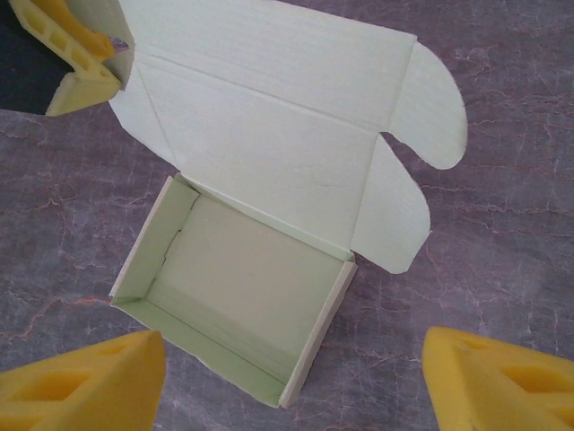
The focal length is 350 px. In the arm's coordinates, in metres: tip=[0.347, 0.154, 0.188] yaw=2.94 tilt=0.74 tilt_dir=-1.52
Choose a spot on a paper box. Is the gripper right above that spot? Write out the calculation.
Paper box: at (270, 99)
Where the gripper would land: (345, 318)
Gap right in the picture: about -0.017 m
Gap up in the picture: about 0.098 m
Picture right, in the arm's axes = (cos(yaw), sin(yaw)) = (cos(2.94), sin(2.94)) = (-0.980, 0.200)
Picture up, in the arm's axes = (-sin(yaw), cos(yaw)) = (-0.200, -0.980)
Move = gap right * picture right + gap up * picture up = -0.017 * (-0.980, 0.200) + 0.098 * (-0.200, -0.980) = (-0.003, -0.099) m
New position = tip + move = (0.347, 0.154) + (-0.003, -0.099) = (0.344, 0.055) m
Distance to move = sqrt((-0.003)^2 + (-0.099)^2) = 0.099 m
Lined up (within 0.02 m)? 0.099 >= 0.02, so no
